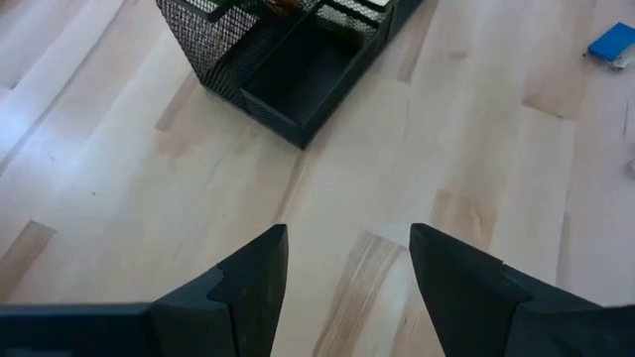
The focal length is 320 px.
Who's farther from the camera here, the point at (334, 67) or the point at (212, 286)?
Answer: The point at (334, 67).
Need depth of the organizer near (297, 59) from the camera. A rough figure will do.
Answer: About 27 centimetres.
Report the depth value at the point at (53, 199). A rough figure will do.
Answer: About 23 centimetres.
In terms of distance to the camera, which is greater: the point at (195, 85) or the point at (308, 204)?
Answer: The point at (195, 85).
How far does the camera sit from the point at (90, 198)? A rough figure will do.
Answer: About 23 centimetres.
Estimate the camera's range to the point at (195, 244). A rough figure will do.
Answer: About 22 centimetres.
